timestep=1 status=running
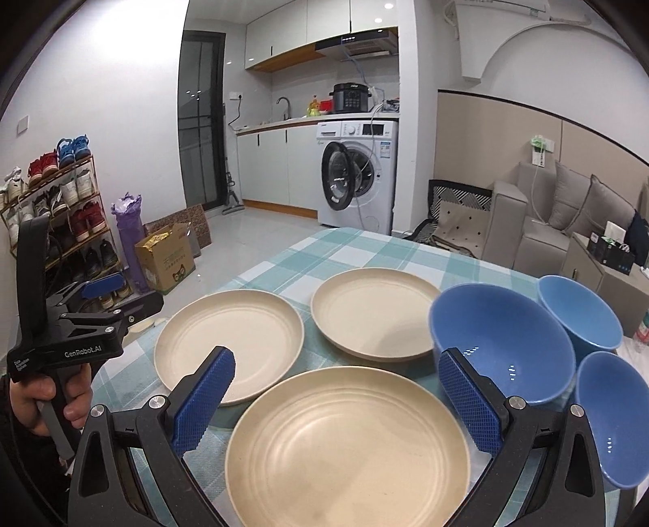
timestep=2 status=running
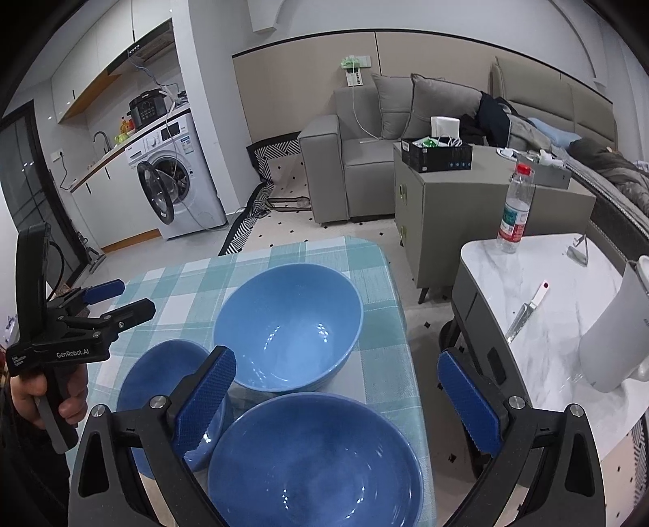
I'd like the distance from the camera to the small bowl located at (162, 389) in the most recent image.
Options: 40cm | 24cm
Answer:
24cm
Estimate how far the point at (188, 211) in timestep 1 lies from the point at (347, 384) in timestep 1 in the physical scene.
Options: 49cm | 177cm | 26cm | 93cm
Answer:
177cm
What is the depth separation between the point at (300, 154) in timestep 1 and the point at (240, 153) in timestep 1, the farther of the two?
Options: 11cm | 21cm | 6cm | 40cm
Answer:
40cm
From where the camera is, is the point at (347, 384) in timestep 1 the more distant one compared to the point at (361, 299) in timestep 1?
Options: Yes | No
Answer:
No
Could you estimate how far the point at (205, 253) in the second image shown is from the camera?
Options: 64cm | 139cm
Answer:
139cm
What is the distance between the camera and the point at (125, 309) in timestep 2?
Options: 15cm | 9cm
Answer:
15cm
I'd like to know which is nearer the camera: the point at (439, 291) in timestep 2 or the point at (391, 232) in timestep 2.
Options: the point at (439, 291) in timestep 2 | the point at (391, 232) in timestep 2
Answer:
the point at (439, 291) in timestep 2
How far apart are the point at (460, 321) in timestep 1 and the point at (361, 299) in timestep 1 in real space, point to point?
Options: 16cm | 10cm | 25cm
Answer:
16cm
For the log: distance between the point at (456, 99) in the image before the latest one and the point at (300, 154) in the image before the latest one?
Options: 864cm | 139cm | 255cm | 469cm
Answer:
139cm
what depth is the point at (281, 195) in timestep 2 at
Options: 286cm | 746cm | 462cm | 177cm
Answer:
177cm
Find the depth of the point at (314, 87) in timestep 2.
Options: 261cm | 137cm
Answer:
137cm
